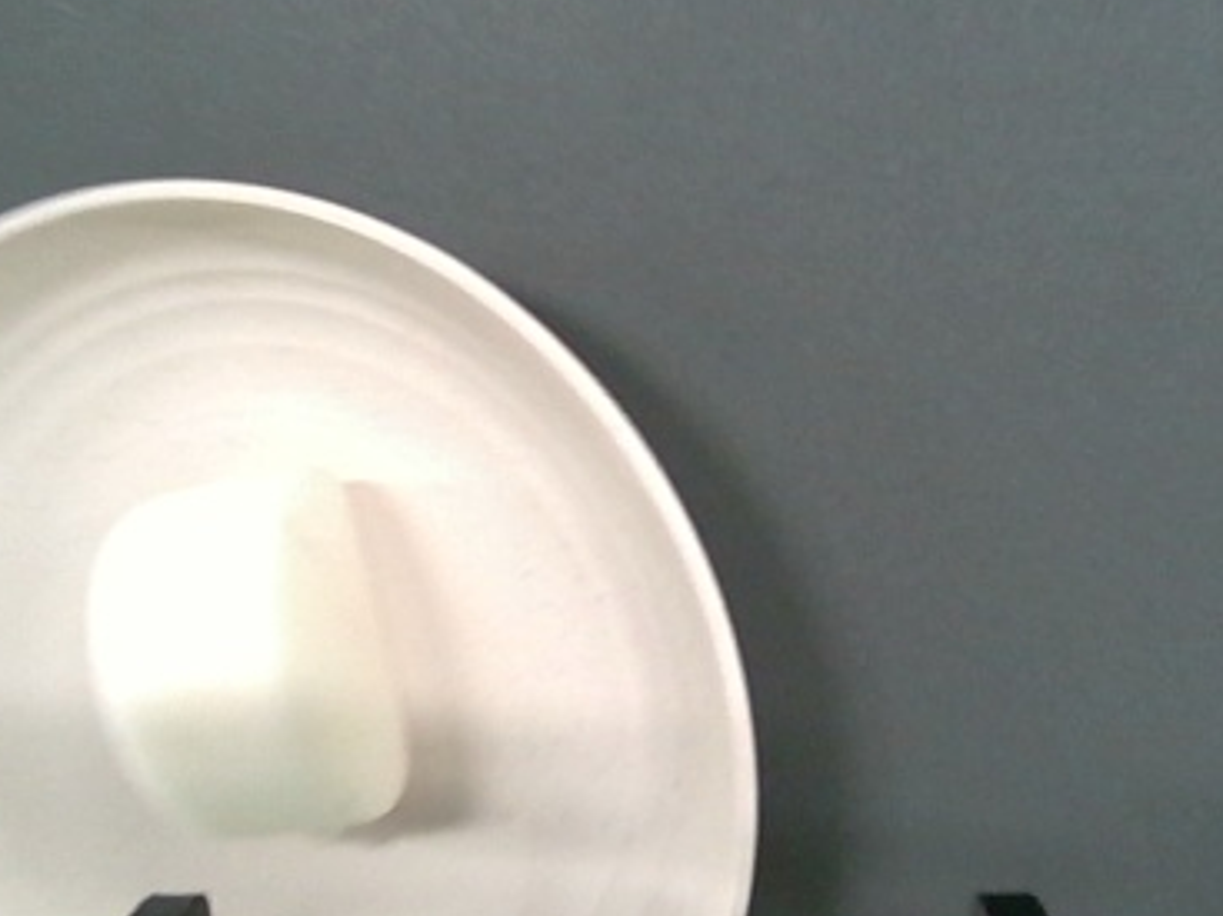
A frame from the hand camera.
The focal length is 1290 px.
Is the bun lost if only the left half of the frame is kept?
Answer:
No.
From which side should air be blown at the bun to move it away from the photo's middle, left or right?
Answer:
Right.
